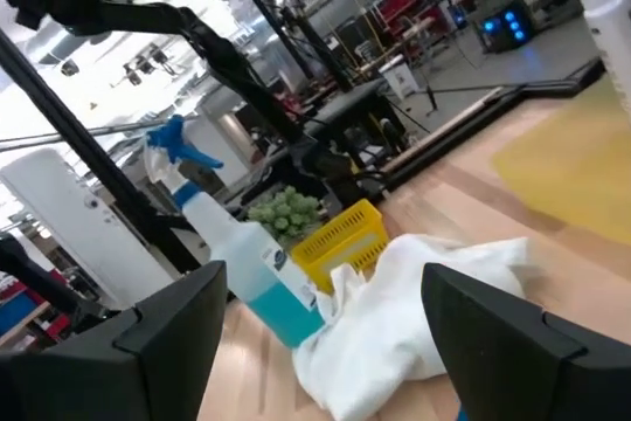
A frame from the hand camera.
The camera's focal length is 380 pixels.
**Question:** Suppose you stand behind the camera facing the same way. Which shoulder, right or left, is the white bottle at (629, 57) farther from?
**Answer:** left

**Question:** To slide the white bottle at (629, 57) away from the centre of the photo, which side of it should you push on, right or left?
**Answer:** left

